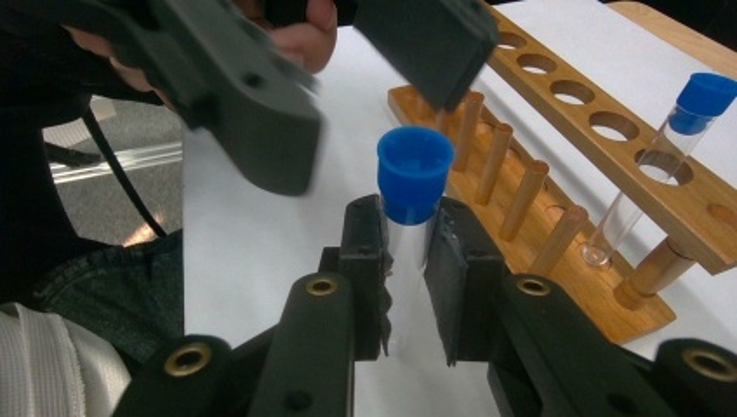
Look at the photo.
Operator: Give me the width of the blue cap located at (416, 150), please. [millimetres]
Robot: My estimate is 12 mm.
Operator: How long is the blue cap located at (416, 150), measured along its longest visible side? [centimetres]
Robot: Roughly 1.9 cm at its longest.
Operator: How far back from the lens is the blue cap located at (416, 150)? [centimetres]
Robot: That's 6.9 cm.
